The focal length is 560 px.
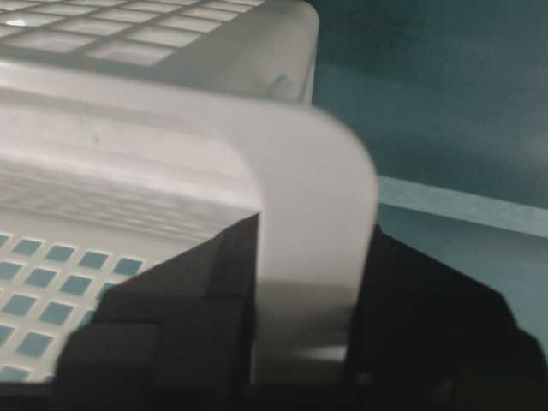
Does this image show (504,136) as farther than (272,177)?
Yes

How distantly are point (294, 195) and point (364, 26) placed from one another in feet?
0.375

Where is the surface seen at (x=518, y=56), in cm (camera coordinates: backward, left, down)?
(-18.0, -8.0, -5.1)

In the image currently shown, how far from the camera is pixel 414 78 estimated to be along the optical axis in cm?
19.1

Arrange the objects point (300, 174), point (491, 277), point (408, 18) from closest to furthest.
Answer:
1. point (300, 174)
2. point (408, 18)
3. point (491, 277)

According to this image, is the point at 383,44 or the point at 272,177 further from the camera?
the point at 383,44

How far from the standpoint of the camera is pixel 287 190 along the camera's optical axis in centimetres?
9.1

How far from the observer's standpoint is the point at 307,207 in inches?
3.62

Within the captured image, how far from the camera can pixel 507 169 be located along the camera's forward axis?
202 millimetres

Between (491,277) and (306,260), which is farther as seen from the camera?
(491,277)

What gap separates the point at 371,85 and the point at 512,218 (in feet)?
0.248

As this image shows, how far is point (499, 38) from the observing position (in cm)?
17.8

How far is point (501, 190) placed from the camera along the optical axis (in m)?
0.207

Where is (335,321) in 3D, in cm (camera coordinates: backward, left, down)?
(-10.4, -1.2, 2.0)

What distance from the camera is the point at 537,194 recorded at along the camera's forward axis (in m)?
0.204

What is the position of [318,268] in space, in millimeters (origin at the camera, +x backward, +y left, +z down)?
(-98, -8, 10)

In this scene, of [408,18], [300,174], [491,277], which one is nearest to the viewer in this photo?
[300,174]

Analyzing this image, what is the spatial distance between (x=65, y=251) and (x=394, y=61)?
0.158 metres

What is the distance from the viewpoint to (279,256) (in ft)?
0.321

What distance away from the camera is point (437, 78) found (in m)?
0.189

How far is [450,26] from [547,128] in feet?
0.163

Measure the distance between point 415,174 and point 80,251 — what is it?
0.477ft
